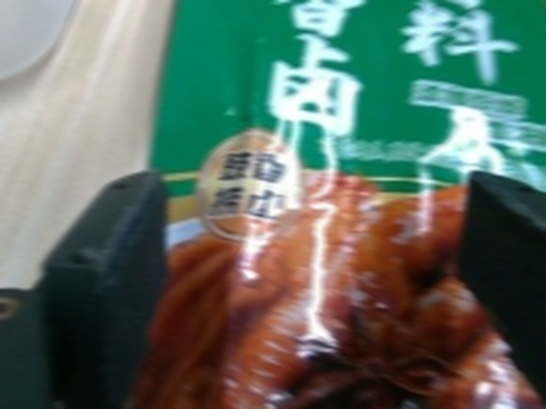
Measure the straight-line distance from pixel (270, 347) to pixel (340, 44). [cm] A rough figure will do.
8
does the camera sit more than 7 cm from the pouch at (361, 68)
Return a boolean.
true
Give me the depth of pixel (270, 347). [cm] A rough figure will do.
11
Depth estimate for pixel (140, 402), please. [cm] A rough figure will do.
10
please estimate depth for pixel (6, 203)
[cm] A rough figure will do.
12
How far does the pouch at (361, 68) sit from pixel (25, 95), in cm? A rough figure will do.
8
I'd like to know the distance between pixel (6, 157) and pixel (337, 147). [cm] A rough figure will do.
8
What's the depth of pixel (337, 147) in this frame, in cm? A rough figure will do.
12
